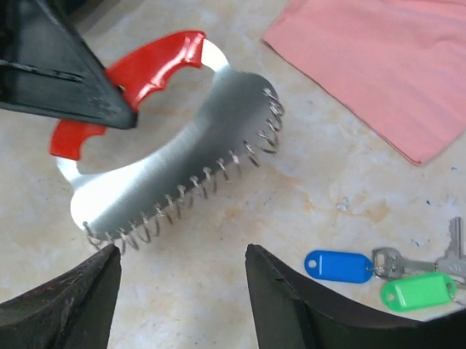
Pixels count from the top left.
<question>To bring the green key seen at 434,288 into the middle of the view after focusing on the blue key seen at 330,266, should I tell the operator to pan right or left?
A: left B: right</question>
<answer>B: right</answer>
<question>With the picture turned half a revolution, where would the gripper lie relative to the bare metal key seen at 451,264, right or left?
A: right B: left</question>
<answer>A: right</answer>
